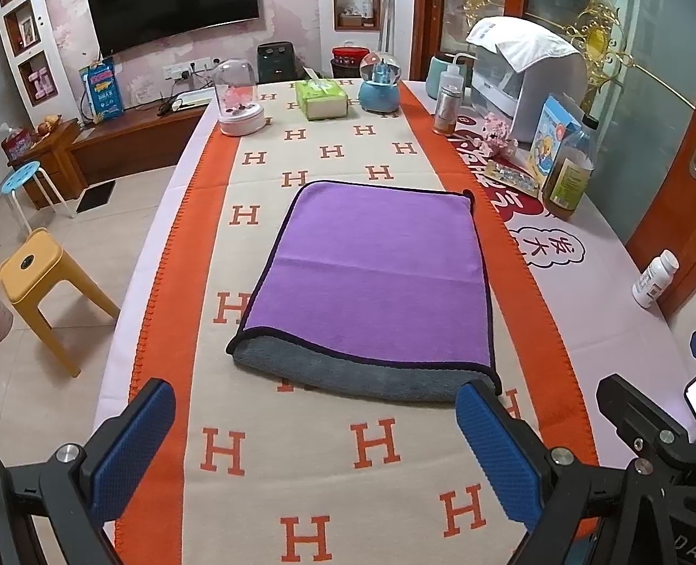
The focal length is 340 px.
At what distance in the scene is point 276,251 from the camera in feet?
1.458

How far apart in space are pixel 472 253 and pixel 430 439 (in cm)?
26.4

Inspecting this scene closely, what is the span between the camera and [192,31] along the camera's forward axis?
1.505 metres

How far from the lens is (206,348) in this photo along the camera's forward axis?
1.166 feet

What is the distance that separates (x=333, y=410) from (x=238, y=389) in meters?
0.102

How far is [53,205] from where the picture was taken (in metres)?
1.666

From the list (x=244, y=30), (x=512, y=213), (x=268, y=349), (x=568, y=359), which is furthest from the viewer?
(x=244, y=30)

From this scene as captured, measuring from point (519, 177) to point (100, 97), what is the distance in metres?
2.500

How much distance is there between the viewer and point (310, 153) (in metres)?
0.616

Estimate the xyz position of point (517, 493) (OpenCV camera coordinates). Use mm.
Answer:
(46, 54, 68)

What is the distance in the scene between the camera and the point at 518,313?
1.322ft

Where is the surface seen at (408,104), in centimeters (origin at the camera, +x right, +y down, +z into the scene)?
(16.9, -46.4, 79.5)

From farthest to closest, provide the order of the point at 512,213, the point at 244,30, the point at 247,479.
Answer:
the point at 244,30
the point at 512,213
the point at 247,479

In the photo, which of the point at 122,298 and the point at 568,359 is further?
the point at 122,298

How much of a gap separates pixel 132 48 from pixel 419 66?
1825mm

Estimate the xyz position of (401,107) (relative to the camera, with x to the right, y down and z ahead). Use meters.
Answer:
(0.146, -0.446, 0.781)

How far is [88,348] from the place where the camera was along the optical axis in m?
1.109

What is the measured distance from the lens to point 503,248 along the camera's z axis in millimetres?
475

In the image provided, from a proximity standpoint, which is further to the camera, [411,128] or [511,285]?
[411,128]

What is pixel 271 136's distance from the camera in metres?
0.663

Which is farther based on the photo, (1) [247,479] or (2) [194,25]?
(2) [194,25]

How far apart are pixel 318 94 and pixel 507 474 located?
2.527 ft

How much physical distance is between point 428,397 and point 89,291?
4.184 ft
